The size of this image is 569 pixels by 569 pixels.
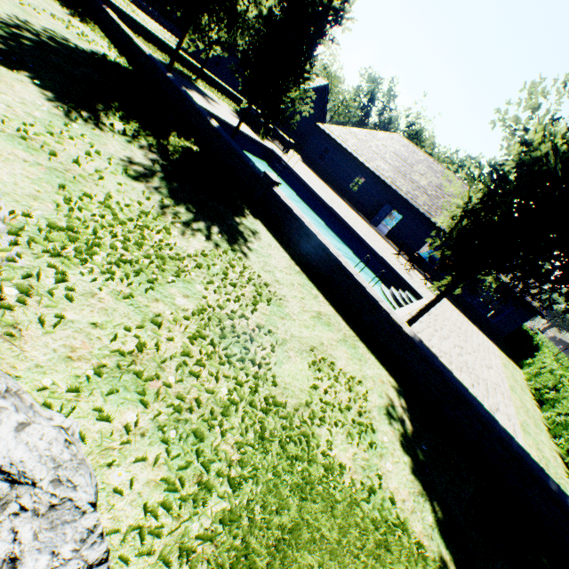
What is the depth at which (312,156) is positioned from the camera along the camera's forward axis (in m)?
30.0

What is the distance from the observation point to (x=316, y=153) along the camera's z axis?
29.7 m

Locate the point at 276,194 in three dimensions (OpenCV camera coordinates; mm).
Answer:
(-243, -2599, 8195)

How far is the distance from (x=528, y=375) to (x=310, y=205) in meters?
16.7

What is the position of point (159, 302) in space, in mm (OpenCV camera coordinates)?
(-1546, 226, 3521)

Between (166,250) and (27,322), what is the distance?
2149mm

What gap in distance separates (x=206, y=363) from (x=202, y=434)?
838 mm

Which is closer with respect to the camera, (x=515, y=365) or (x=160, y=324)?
(x=160, y=324)

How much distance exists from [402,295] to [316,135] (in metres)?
22.0

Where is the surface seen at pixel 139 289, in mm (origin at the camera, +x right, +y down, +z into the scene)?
(-1774, 60, 3473)

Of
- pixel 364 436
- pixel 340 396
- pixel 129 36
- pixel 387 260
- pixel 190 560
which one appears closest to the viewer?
pixel 190 560

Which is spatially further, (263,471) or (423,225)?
(423,225)

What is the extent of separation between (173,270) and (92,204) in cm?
147

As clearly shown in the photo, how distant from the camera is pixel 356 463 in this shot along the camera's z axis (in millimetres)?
3635

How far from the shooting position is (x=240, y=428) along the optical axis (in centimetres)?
297

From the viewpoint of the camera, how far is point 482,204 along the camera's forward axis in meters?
5.95

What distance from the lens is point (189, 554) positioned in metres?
1.98

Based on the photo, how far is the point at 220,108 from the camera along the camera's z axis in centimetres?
1925

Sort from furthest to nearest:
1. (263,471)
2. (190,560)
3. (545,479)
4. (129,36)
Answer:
(129,36) → (545,479) → (263,471) → (190,560)

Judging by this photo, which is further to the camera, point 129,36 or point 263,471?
point 129,36

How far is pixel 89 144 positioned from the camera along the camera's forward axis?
5.18 metres

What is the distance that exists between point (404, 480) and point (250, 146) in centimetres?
1987

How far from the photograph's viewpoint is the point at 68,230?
342cm
